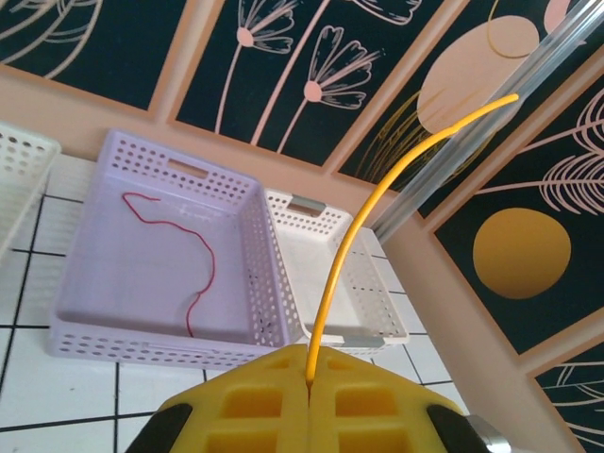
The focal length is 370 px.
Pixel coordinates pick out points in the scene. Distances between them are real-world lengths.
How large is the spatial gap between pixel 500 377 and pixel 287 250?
47.0cm

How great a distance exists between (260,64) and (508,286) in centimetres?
61.0

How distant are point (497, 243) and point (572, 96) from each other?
0.298 metres

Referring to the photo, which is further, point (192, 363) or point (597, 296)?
point (597, 296)

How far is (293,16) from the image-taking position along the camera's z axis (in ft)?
1.752

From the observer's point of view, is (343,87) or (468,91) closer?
(343,87)

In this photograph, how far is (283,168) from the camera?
0.746 meters

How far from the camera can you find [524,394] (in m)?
0.665

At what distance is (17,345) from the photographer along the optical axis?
14.61 inches

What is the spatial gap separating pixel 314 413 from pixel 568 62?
87.4 centimetres

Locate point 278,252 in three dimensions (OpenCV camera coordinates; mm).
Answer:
(-32, 36, 567)

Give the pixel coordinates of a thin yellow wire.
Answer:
(358,220)

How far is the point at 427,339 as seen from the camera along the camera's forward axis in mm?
760

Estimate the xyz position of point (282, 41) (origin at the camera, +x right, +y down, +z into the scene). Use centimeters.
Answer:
(-2.6, -28.1, 55.6)

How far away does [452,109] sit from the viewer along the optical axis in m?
0.764

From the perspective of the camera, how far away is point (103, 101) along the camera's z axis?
0.542 meters

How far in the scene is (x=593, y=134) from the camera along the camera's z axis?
645 millimetres

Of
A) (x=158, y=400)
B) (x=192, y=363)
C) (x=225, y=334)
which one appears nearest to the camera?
(x=158, y=400)
